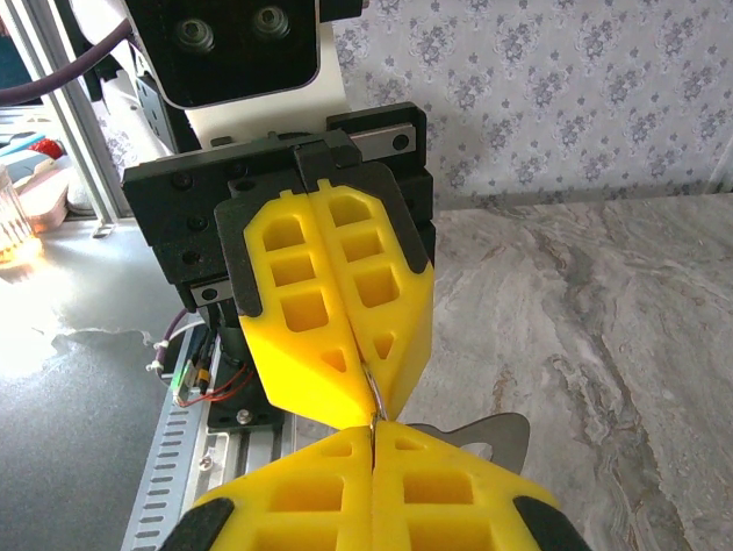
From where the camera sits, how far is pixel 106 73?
16.45 inches

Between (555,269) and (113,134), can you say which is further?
(113,134)

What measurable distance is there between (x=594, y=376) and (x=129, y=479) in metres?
0.45

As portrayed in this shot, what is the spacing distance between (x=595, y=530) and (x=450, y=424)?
13.7 cm

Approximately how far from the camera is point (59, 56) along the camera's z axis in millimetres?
563

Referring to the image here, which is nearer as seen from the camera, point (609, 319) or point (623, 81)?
point (609, 319)

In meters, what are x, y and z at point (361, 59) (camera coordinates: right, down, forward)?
(-0.006, -0.290, 0.608)

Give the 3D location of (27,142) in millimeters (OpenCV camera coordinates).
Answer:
(-635, -249, 842)

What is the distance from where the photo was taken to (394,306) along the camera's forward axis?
0.11 meters

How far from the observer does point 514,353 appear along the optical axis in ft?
1.59

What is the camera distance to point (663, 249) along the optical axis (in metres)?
0.62

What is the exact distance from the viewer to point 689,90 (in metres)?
0.68

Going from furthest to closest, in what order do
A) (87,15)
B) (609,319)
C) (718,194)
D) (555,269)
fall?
(718,194), (555,269), (609,319), (87,15)

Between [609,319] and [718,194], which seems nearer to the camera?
[609,319]

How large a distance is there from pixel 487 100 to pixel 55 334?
640 mm

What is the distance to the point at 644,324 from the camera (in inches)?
20.13

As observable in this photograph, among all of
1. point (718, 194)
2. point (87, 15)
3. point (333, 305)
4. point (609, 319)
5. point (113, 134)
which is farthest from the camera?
point (718, 194)

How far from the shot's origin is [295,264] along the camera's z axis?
0.12 meters

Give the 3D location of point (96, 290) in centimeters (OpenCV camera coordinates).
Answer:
(-34.3, 1.9, 57.4)

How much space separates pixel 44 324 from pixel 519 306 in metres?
0.56

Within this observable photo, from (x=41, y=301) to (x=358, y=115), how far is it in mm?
572

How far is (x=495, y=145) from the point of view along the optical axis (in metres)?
0.71

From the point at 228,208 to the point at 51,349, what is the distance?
0.49 meters
